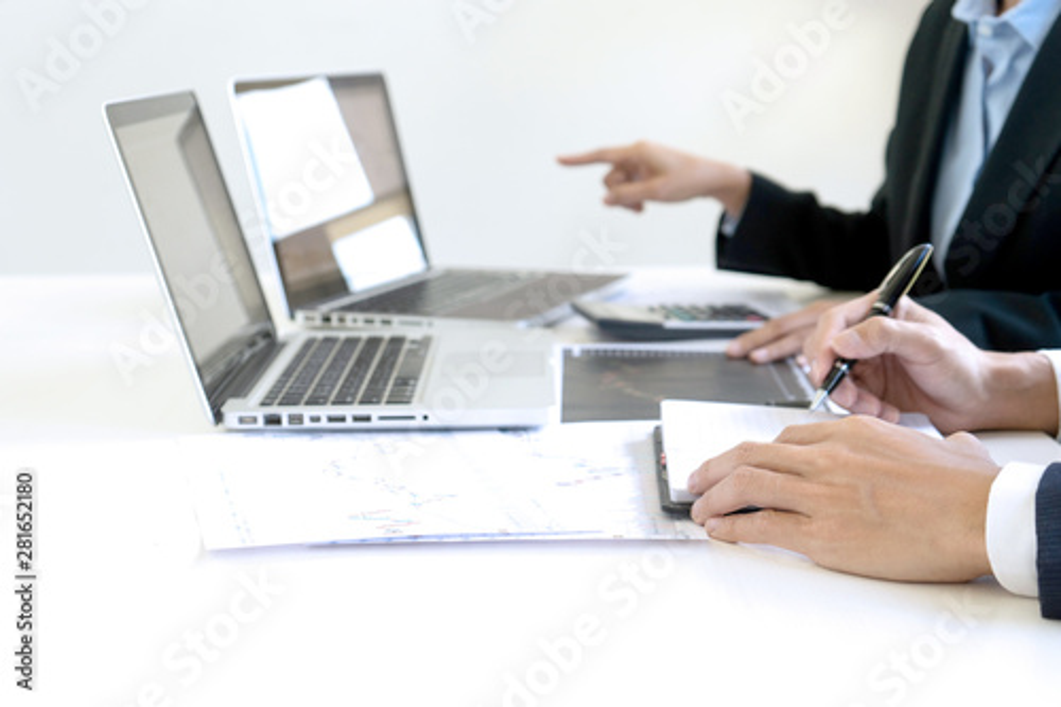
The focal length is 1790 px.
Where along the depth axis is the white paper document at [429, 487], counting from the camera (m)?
Around 1.038 m
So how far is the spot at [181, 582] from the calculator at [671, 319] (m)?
Around 0.527 m
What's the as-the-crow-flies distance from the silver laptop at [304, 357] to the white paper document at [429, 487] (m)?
Around 0.231 m
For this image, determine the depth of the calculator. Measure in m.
Around 1.362 m
